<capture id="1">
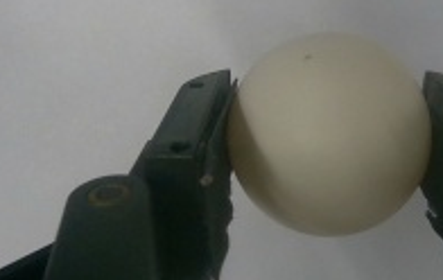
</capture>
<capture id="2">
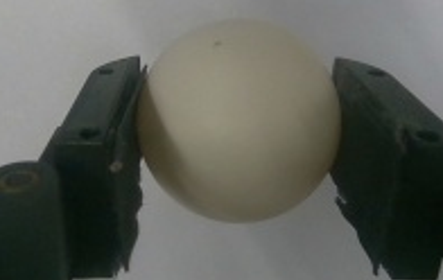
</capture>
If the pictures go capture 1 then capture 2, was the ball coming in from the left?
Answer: no
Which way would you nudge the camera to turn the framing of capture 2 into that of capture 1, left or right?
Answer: left
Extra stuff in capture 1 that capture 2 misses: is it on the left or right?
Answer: left
